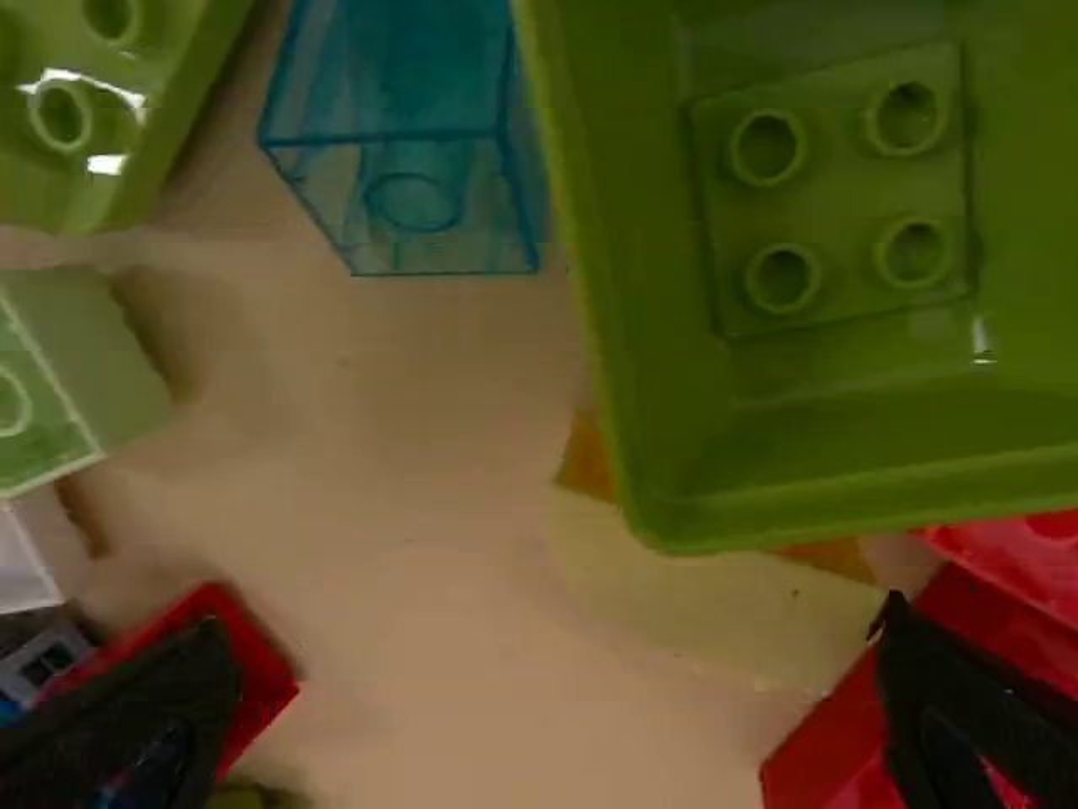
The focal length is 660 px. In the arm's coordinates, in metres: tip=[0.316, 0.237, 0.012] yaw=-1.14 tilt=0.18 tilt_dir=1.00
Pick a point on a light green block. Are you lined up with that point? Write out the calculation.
Light green block: pixel (85, 391)
Spot straight below the gripper: (573, 533)
Offset right in the image ≈ -0.080 m
Offset up in the image ≈ 0.032 m
Image right, in the arm's axes = (cos(yaw), sin(yaw)) = (cos(-1.14), sin(-1.14)) = (0.418, -0.909)
Image up, in the arm's axes = (-sin(yaw), cos(yaw)) = (0.909, 0.418)
Move = offset right × image right + offset up × image up = -0.080 × (0.418, -0.909) + 0.032 × (0.909, 0.418) = (-0.004, 0.086) m
New position = tip + move = (0.316, 0.237) + (-0.004, 0.086) = (0.312, 0.323) m
Length of the move = √((-0.004)² + 0.086²) = 0.086 m
Lined up (within 0.02 m)? 0.086 ≥ 0.02, so no
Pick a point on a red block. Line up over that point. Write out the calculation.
Red block: pixel (829, 766)
Spot straight below the gripper: (573, 533)
Offset right in the image ≈ 0.049 m
Offset up in the image ≈ -0.040 m
Image right, in the arm's axes = (cos(yaw), sin(yaw)) = (cos(-1.14), sin(-1.14)) = (0.418, -0.909)
Image up, in the arm's axes = (-sin(yaw), cos(yaw)) = (0.909, 0.418)
Move = offset right × image right + offset up × image up = 0.049 × (0.418, -0.909) + (-0.040) × (0.909, 0.418) = (-0.016, -0.061) m
New position = tip + move = (0.316, 0.237) + (-0.016, -0.061) = (0.300, 0.176) m
Length of the move = √((-0.016)² + (-0.061)²) = 0.063 m
Lined up before the move (within 0.02 m)? 0.063 ≥ 0.02, so no
